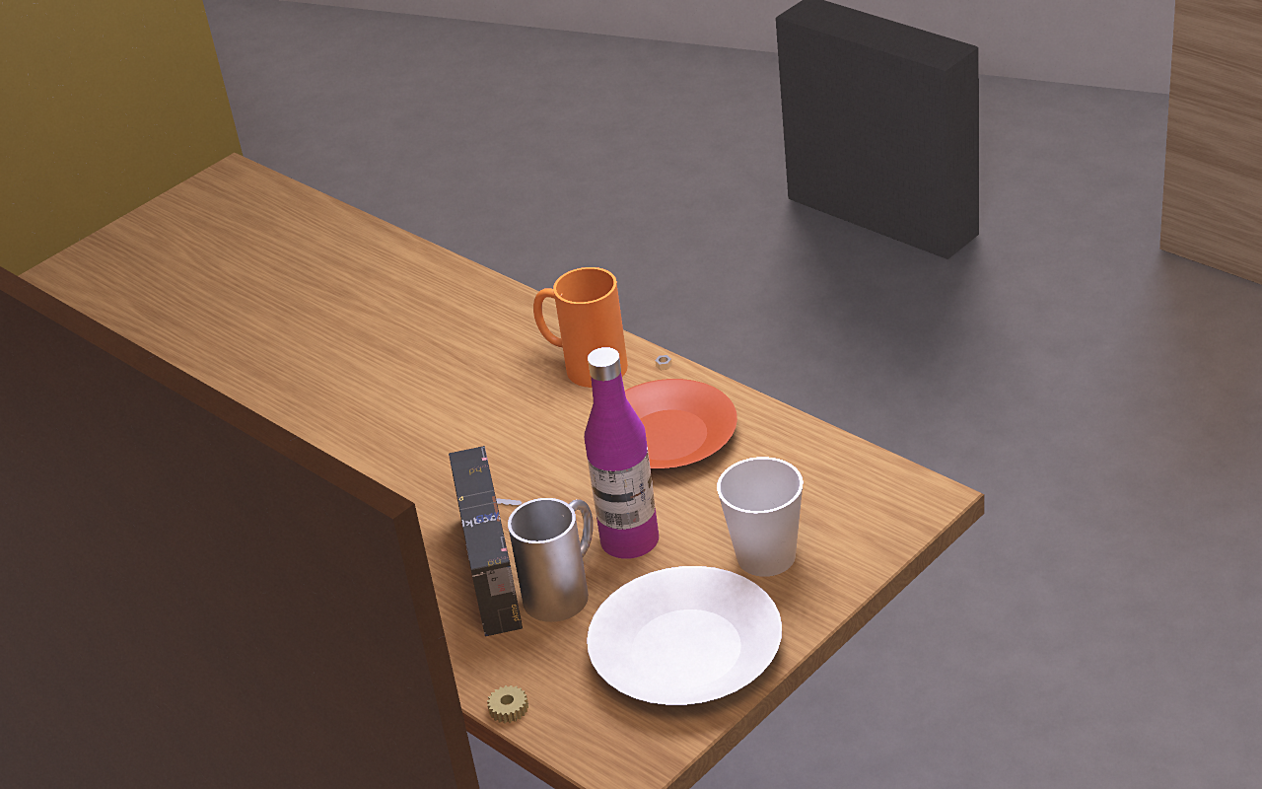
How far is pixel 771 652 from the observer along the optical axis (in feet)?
6.13

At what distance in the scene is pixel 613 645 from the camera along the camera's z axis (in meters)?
1.91

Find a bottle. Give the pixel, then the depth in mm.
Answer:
(618, 464), 1949 mm

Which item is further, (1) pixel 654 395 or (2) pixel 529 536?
(1) pixel 654 395

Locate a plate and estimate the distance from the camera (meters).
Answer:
(684,635), 1.924 meters

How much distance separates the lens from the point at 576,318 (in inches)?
86.53

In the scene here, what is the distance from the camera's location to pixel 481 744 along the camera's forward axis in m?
3.09

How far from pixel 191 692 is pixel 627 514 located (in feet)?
1.48

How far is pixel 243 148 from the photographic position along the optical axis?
181.93 inches

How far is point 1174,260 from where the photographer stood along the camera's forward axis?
3.89 m

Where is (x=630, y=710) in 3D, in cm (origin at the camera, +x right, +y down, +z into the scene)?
(0.0, 29.1, 186.1)

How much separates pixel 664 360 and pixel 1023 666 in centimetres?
109.5

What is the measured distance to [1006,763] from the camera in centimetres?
294.6

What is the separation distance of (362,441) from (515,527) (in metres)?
0.34

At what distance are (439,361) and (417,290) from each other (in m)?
0.15

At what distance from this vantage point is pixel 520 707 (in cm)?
186.3

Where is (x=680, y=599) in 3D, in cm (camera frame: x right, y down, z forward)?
(4.8, 19.8, 195.8)

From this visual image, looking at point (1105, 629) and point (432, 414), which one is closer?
point (432, 414)

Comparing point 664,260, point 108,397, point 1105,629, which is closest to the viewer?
point 108,397
